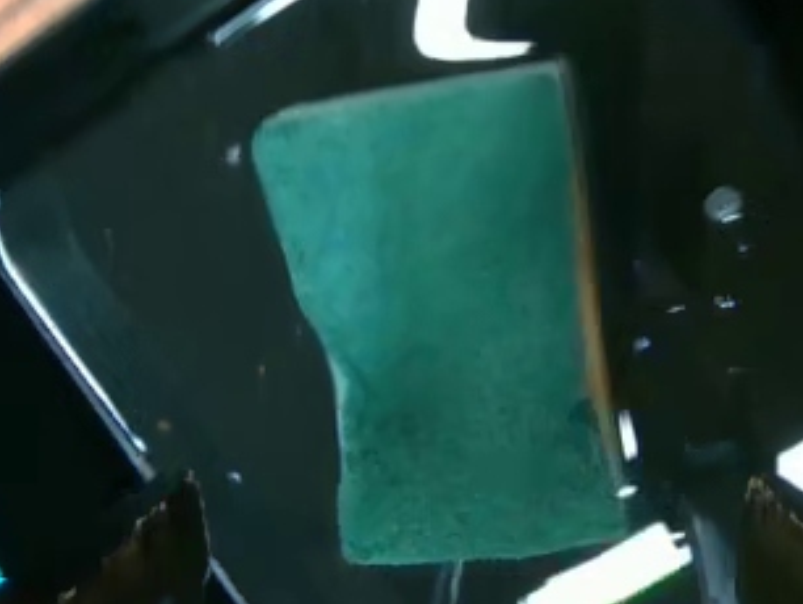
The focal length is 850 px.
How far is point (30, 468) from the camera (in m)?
0.178
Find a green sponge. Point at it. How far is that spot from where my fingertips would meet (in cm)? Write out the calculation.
Where the fingertips would meet: pixel (465, 519), depth ≈ 9.5 cm
Green sponge: pixel (452, 316), depth ≈ 15.4 cm
Forward = object depth − fingertip depth = 15.4 − 9.5 = 5.9 cm
Right of the fingertips ≈ -0.2 cm
Down from the fingertips ≈ -1.5 cm
Straight-line distance = √(forward² + right² + down²) = √(5.9² + (-0.2)² + (-1.5)²) = 6.1 cm
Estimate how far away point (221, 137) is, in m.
0.181
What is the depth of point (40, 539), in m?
0.173
